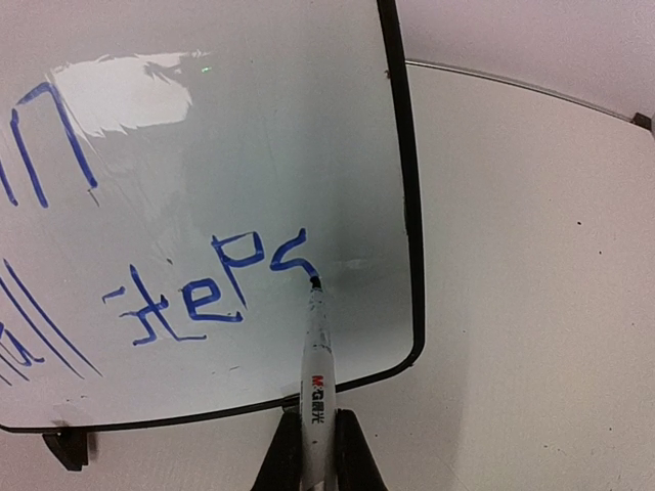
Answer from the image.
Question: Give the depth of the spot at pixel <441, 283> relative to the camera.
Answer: I'd say 230 mm.

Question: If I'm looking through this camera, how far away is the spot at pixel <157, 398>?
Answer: Approximately 154 mm.

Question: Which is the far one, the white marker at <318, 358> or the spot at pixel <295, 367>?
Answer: The spot at pixel <295, 367> is deeper.

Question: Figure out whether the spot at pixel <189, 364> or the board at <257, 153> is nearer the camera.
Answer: Closer: the board at <257, 153>

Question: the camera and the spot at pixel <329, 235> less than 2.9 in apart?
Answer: no

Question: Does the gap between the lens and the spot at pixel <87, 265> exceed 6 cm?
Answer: yes

